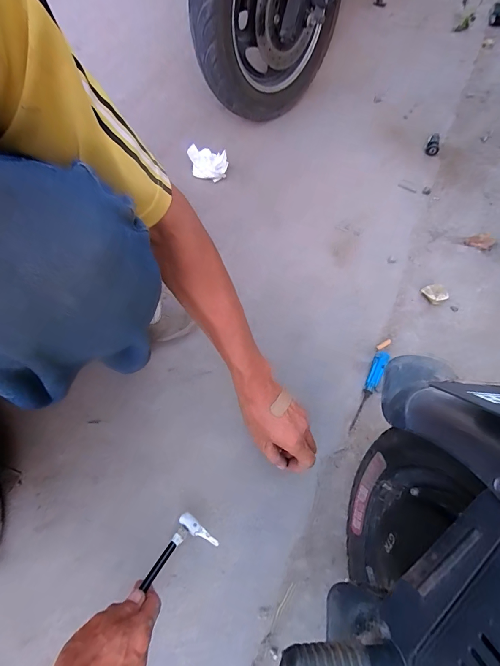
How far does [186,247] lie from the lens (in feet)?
1.219

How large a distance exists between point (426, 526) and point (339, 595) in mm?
108

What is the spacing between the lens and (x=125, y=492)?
0.513 meters

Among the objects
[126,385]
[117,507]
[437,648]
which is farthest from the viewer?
[126,385]

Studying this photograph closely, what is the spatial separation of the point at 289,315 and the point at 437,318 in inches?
11.28

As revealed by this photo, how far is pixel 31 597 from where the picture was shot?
0.446m

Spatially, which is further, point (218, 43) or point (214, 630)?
point (218, 43)

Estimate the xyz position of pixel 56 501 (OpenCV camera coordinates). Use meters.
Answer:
(-0.296, 0.258, 0.495)

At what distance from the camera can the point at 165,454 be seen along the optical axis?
535 millimetres

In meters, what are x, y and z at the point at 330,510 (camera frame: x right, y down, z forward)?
(0.124, 0.273, 0.499)

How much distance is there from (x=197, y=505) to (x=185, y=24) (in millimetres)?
1398

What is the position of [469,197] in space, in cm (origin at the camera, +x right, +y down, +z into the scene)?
(49.7, -30.7, 73.3)

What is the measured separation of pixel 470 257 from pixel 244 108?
590 millimetres

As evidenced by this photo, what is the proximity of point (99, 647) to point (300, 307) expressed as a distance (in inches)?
20.76

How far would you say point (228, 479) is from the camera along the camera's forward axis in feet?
1.705

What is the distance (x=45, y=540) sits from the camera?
1.548ft

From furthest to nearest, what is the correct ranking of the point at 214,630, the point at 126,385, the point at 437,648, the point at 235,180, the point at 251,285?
the point at 235,180
the point at 251,285
the point at 126,385
the point at 214,630
the point at 437,648

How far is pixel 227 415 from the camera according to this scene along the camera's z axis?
0.550 meters

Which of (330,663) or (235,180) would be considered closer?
(330,663)

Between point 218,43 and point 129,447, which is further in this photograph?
point 218,43

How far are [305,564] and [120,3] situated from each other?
1712 millimetres

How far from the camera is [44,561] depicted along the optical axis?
18.10 inches

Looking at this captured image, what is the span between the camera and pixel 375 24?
93.1cm
